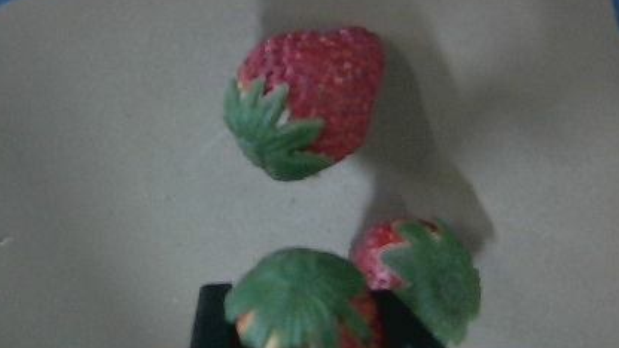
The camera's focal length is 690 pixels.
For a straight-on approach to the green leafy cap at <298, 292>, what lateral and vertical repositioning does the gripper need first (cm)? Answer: 0.2 cm to the left, 1.7 cm up
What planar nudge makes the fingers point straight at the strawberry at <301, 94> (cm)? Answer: 0.1 cm to the left, 5.5 cm up
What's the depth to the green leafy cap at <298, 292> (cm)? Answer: 13.8 cm
